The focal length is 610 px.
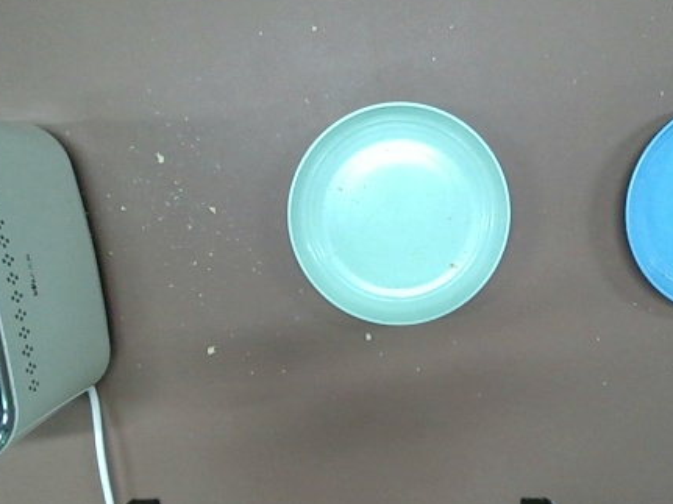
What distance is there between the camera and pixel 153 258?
0.579m

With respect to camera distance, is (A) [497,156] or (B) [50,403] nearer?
(B) [50,403]

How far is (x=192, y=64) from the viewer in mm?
556

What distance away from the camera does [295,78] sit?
55.3cm

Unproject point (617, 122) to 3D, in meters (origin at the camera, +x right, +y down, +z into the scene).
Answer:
(0.256, -0.118, 0.538)

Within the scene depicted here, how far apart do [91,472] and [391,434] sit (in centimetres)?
30.0

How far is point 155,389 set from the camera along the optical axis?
1.948ft

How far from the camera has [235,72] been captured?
555 mm

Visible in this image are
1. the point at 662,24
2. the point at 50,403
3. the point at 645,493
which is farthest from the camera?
the point at 645,493

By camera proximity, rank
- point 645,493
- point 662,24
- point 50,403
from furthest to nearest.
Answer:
point 645,493 → point 662,24 → point 50,403

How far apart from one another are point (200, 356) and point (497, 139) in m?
0.346

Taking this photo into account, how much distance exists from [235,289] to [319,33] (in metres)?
0.244

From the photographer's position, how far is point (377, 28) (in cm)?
54.3

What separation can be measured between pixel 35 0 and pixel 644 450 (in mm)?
706

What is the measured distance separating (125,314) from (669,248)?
0.513 meters

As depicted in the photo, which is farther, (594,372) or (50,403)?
(594,372)

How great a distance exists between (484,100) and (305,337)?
0.276 meters

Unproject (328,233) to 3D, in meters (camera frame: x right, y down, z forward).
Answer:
(-0.007, -0.017, 0.562)

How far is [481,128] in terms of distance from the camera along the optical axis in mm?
548

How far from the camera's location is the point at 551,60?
537 mm

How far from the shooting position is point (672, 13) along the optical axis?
52.6 centimetres

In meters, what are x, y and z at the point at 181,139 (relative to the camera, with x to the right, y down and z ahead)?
(-0.139, -0.101, 0.564)
